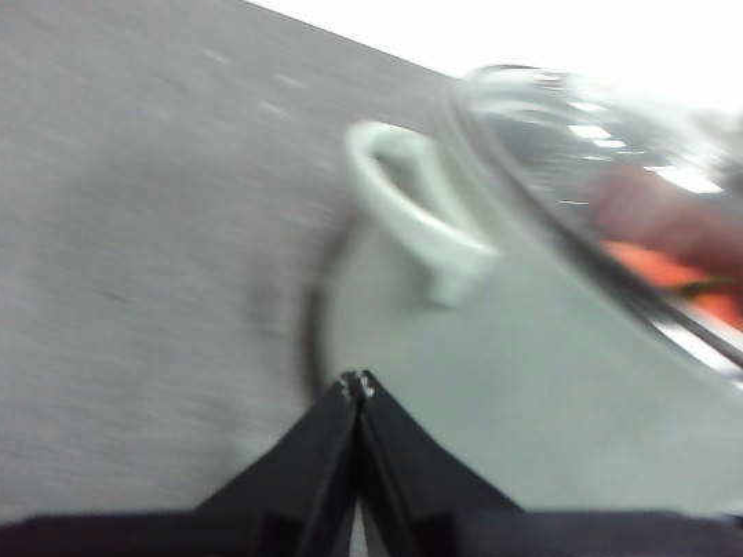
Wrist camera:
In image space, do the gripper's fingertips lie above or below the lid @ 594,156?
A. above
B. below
B
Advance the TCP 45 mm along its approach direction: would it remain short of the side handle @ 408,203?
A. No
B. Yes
B
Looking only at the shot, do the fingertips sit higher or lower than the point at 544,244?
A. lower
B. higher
A
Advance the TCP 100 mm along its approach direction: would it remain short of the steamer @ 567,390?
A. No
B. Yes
A
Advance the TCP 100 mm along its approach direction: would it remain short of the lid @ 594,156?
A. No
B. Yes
B
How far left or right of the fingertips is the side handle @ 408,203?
0.016 m right.
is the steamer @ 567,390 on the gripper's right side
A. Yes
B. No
A
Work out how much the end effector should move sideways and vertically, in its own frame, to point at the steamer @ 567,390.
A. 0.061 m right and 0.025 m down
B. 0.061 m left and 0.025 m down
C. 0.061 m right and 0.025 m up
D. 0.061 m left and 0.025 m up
A
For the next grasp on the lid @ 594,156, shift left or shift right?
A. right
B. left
A
